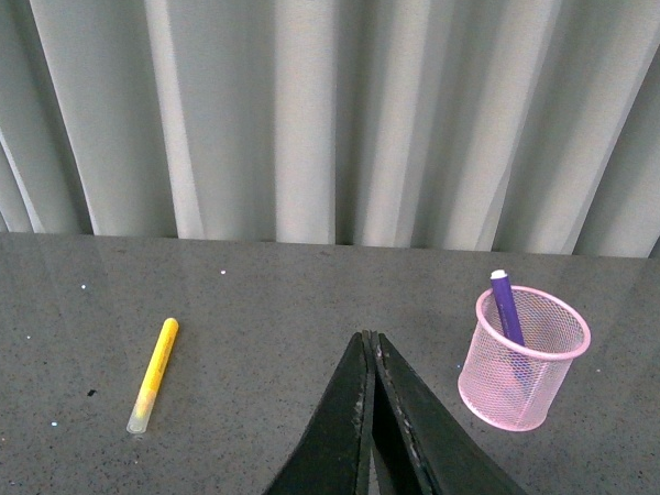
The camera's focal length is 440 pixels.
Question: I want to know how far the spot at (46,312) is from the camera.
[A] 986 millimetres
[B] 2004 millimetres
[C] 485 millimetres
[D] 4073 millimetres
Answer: C

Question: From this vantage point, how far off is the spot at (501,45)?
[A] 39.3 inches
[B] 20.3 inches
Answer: B

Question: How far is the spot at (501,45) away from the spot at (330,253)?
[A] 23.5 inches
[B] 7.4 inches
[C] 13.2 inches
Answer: C

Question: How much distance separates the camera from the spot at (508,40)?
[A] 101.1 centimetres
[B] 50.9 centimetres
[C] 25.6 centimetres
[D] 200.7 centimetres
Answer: B

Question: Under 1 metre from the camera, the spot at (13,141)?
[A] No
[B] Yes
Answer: B

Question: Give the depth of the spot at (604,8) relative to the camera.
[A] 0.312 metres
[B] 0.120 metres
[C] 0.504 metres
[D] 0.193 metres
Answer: C

